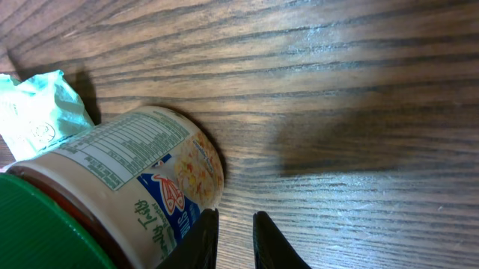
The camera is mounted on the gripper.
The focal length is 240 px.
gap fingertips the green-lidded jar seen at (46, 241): 2.3 in
